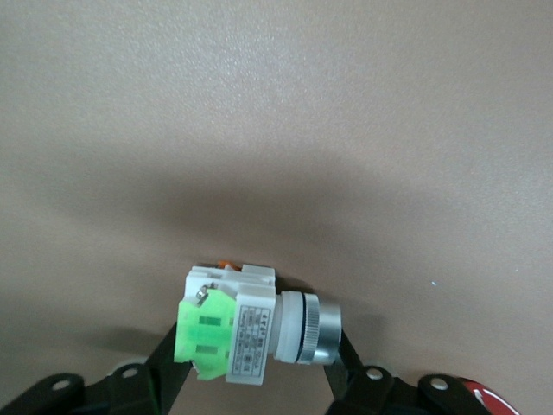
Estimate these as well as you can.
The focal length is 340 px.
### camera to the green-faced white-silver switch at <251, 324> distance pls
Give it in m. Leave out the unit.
0.120

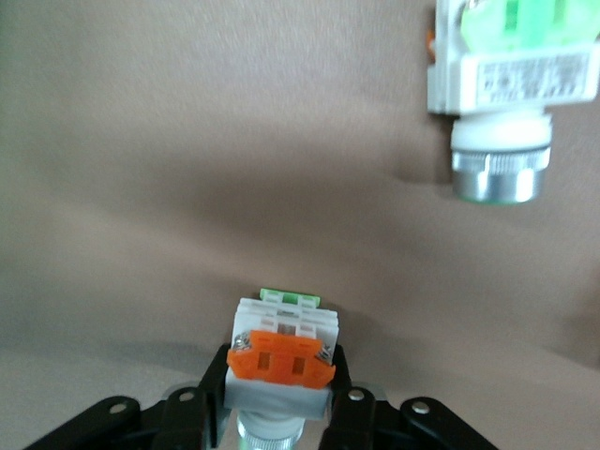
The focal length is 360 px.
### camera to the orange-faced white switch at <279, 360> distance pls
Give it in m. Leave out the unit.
0.118

